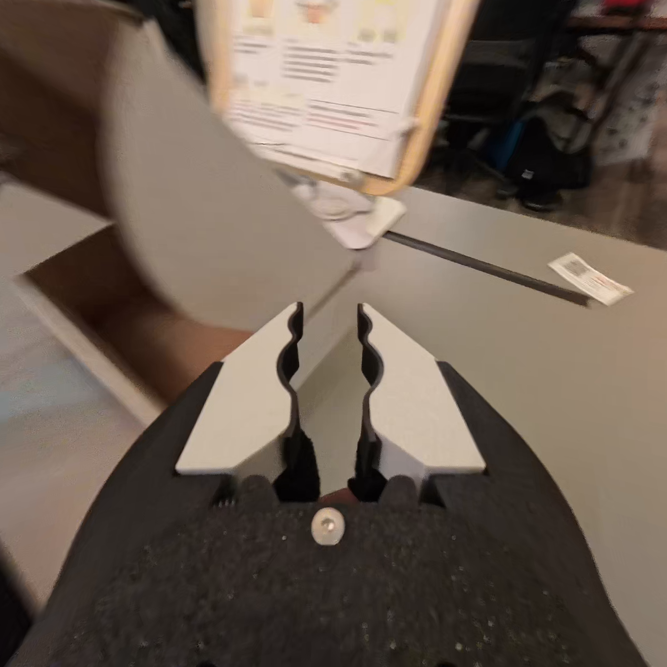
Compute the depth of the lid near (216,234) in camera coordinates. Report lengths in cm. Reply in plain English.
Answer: The lid near (216,234) appears at a camera distance of 14.5 centimetres.
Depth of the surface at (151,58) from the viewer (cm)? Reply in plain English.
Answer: The z-distance from the camera to the surface at (151,58) is 9.8 centimetres.
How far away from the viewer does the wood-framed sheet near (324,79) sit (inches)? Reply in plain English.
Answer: The wood-framed sheet near (324,79) sits 13.5 inches from the camera.
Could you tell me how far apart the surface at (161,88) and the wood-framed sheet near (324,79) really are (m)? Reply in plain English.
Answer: The vector from the surface at (161,88) to the wood-framed sheet near (324,79) has a length of 0.330 metres.
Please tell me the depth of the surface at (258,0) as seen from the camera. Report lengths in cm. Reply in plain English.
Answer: Looking through the camera, the surface at (258,0) is about 35.2 centimetres away.
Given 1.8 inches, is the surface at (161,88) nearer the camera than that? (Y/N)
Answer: N.
